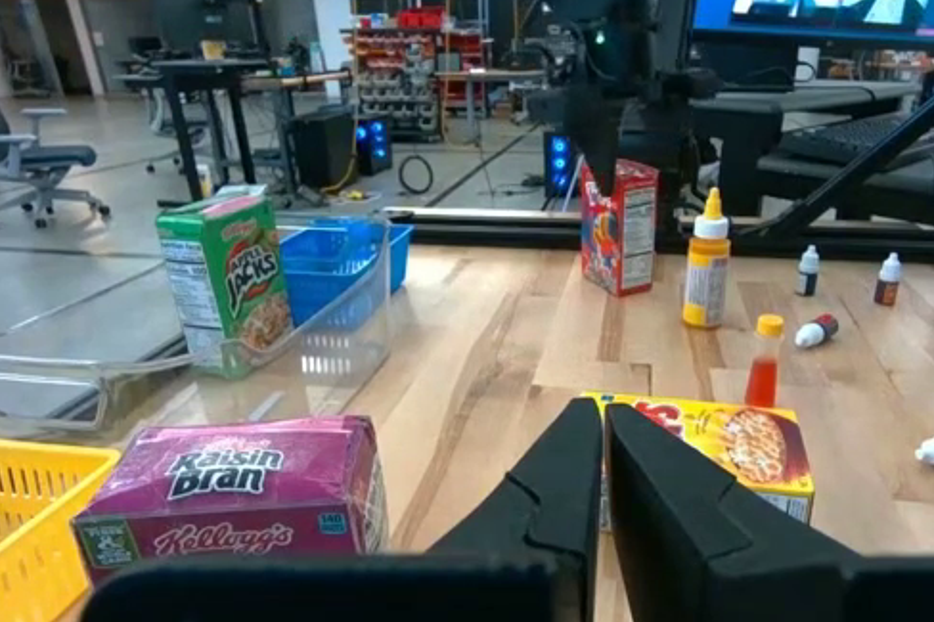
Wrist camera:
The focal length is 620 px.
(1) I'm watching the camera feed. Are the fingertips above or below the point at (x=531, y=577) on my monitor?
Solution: above
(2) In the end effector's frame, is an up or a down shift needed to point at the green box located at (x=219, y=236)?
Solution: down
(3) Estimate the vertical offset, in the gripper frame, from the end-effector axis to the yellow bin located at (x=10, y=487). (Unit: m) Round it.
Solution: down by 0.14 m
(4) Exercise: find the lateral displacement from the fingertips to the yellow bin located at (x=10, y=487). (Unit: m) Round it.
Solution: left by 0.30 m
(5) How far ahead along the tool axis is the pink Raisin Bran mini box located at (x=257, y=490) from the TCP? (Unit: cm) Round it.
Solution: 5 cm
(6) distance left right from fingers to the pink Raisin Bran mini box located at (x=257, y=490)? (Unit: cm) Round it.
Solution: left by 9 cm
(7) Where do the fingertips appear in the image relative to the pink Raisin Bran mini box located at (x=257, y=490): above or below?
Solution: above
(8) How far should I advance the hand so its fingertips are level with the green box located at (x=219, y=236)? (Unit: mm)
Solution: 340 mm
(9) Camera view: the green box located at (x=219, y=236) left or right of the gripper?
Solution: left
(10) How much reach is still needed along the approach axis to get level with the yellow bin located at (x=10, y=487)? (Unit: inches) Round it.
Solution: 7 in
